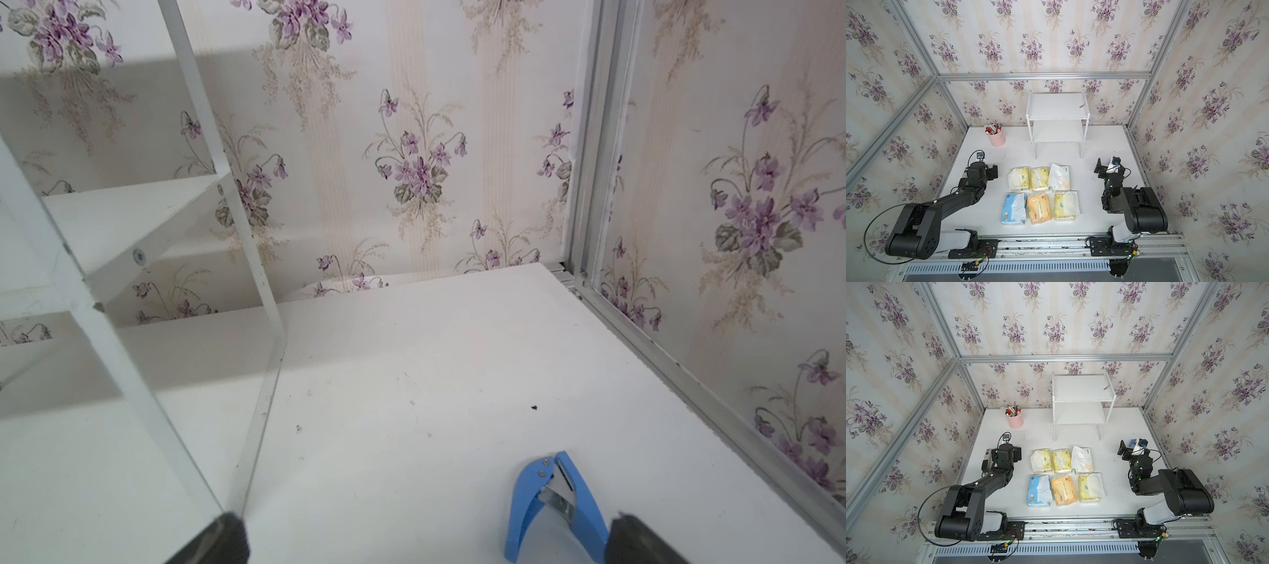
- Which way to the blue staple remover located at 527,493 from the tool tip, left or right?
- right
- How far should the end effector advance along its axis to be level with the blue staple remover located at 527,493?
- 3.6 inches
